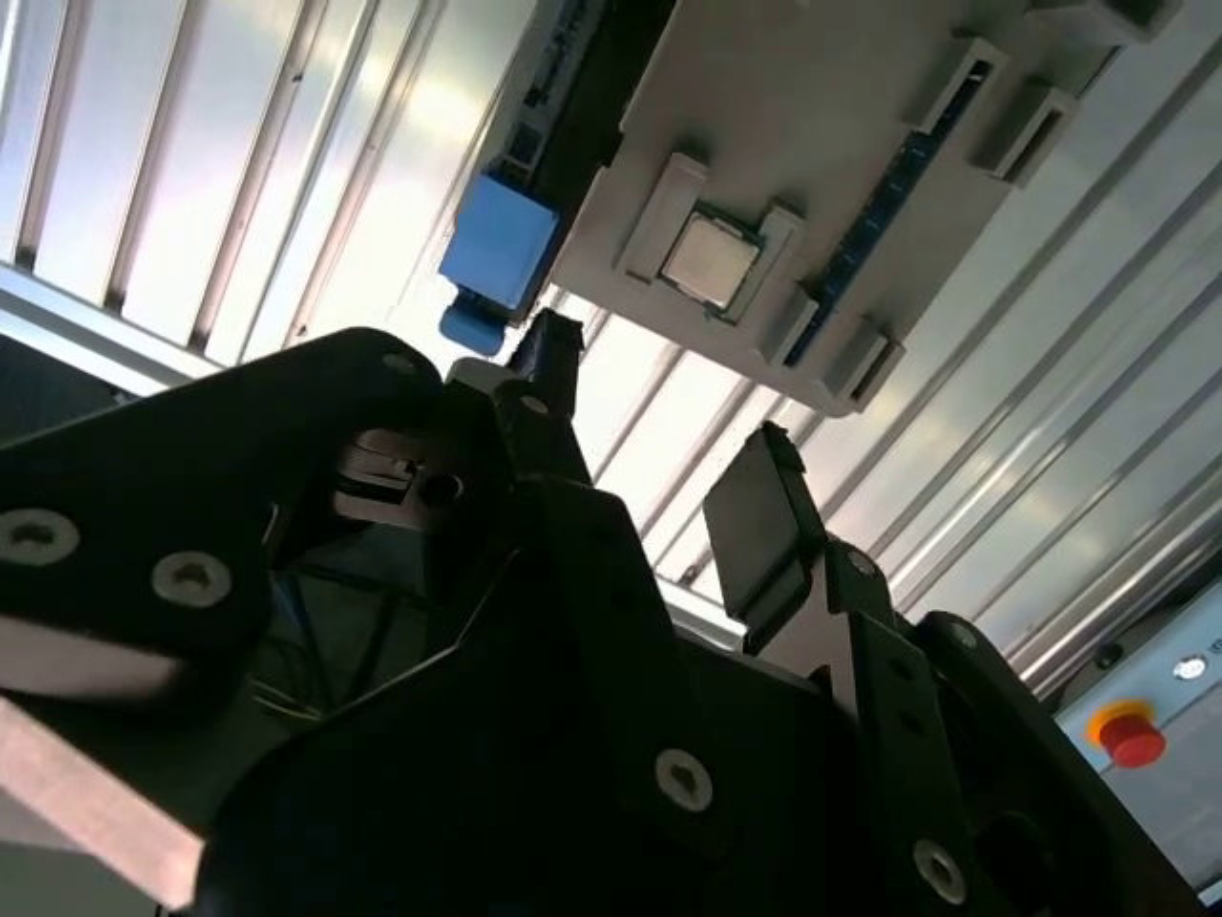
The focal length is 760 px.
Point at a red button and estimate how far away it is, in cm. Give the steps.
Pixel: (1135, 744)
Edge pixels: (1110, 756), (1154, 726)
Apparent size = √((1154 − 1110)² + (756 − 726)²) = 53 px
True size ≈ 2.8 cm
Distance = focal length × true size / apparent size = 760 × 2.8 / 53 = 40.2 cm
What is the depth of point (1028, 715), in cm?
10.6
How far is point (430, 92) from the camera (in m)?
0.308
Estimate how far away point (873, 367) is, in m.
0.338
